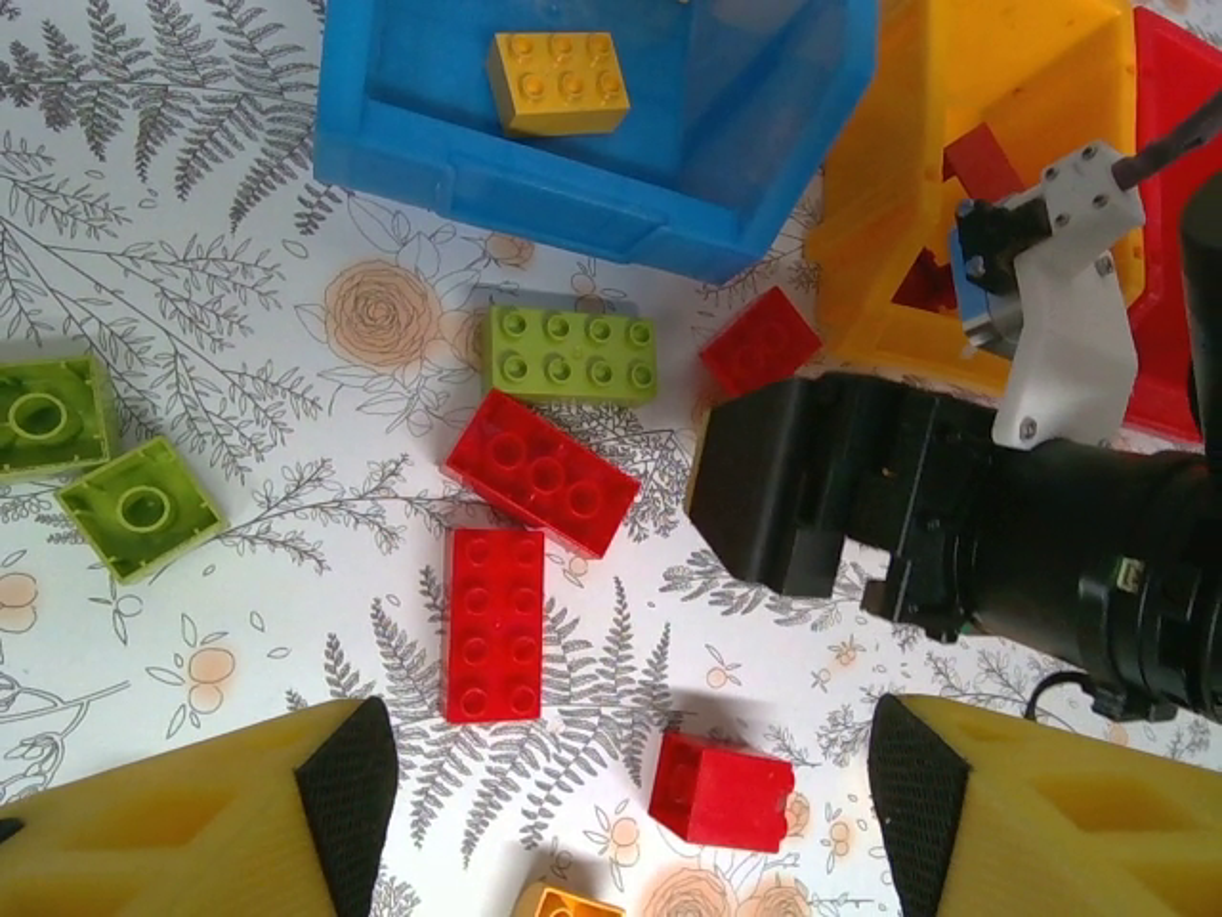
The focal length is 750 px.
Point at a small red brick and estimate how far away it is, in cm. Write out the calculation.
Position in the image: (724, 791)
Edges: (654, 782), (785, 807)
Size in the image = sqrt((785 - 654)**2 + (807 - 782)**2) = 133 px
Actual size ~ 4.8 cm
Depth = focal length * actual size / size in the image = 750 * 4.8 / 133 = 27.1 cm
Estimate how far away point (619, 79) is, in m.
0.289
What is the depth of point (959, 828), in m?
0.071
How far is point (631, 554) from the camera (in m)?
0.291
